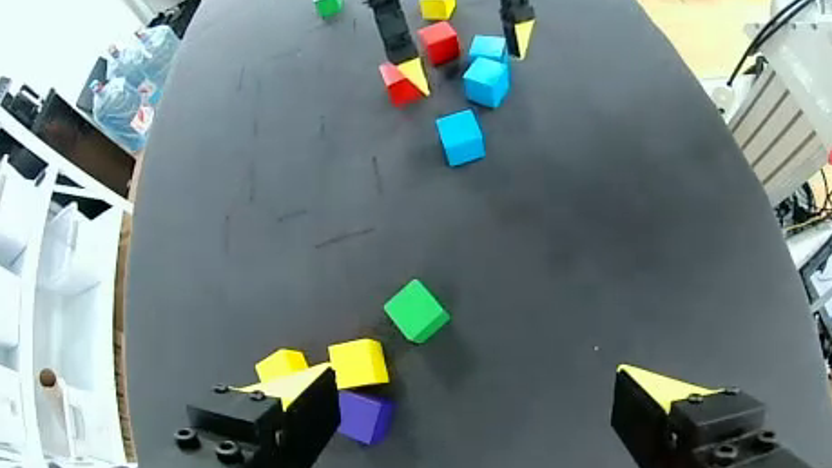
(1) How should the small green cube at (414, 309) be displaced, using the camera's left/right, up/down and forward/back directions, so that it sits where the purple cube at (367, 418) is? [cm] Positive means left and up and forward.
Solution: [3.0, -7.1, -2.5]
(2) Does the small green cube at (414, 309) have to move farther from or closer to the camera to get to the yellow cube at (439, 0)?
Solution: farther
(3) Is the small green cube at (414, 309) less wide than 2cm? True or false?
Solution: false
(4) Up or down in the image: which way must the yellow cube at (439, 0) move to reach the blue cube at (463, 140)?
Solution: down
